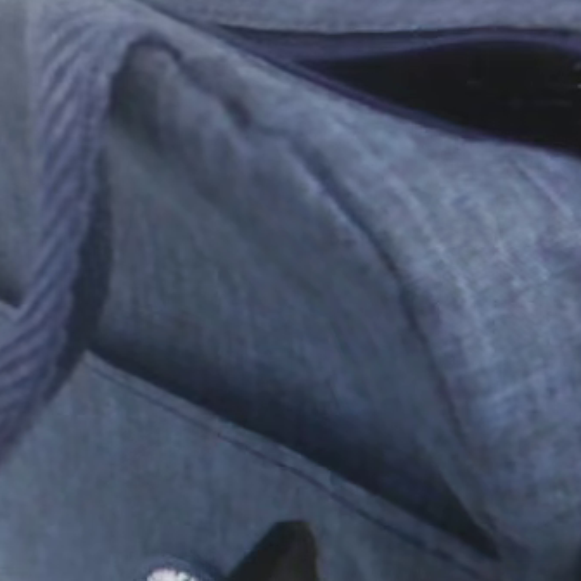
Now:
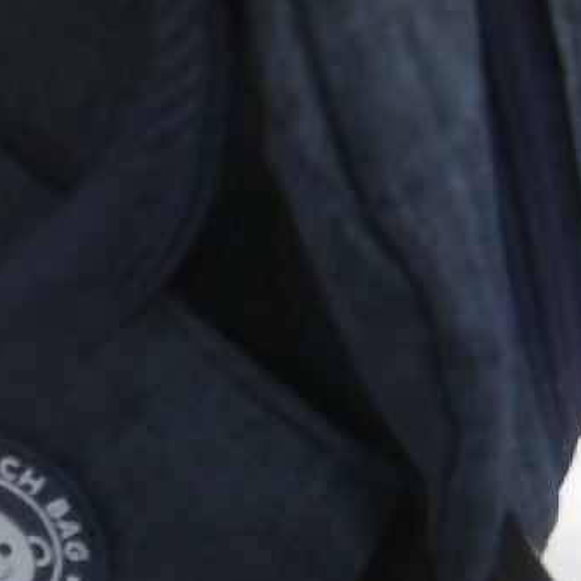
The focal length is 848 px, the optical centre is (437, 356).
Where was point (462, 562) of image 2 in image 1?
on the gripper
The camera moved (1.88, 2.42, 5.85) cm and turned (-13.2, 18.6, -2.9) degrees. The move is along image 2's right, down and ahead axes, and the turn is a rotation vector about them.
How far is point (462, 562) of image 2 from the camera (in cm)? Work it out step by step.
Match in image 1: it moves with the camera, so can't triangulate
Estimated depth ≈ 10.2 cm
